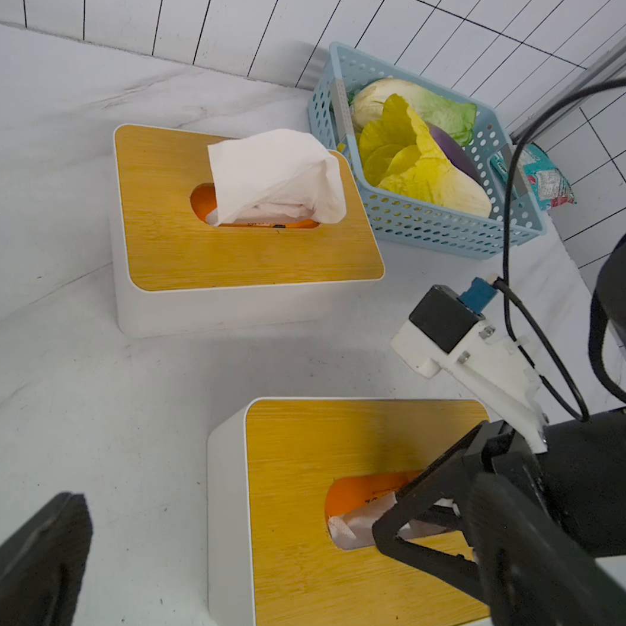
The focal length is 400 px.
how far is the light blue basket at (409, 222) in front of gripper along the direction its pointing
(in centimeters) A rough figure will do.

37 centimeters

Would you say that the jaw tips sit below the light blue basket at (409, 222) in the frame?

yes

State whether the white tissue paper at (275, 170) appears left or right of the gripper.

right

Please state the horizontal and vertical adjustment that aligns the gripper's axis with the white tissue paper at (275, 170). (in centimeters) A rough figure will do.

right by 1 centimeter; up by 3 centimeters

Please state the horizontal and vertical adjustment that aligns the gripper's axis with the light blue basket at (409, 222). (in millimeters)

right by 173 millimeters, then down by 63 millimeters

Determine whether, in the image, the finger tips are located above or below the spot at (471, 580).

above

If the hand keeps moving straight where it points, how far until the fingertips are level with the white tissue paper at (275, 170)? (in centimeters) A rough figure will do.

20 centimeters

